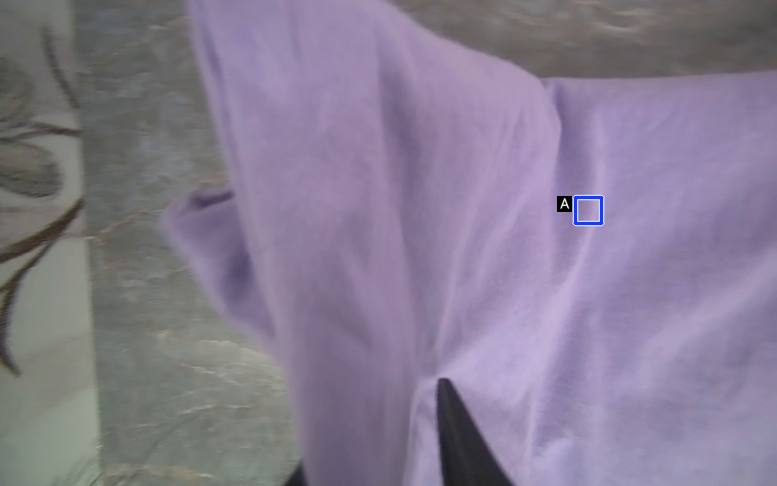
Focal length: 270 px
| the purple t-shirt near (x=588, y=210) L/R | Right |
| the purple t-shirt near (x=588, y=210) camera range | 11.5 centimetres |
